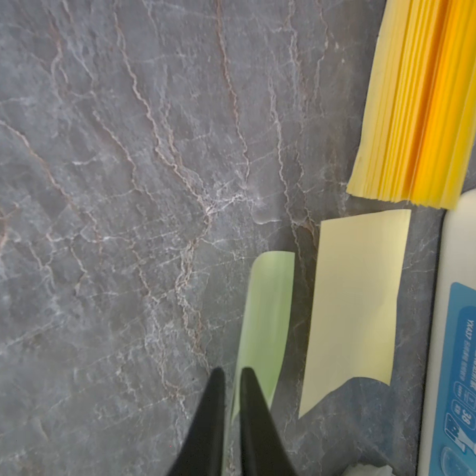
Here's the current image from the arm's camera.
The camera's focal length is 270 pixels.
I need to know whether the green page at x=267, y=312 is less than 0.067 m from the hand's fingertips. Answer yes or no.
Answer: Yes
Estimate how much forward motion is left before the fingertips come level with the yellow page at x=356, y=297. Answer in a sentence.
Answer: The along-axis distance from the fingertips to the yellow page at x=356, y=297 works out to 0.063 m.
Should the end effector go left or right so it's aligned with the yellow page at x=356, y=297? Answer in a sentence.
Answer: With the gripper as reference, the yellow page at x=356, y=297 sits to the right.
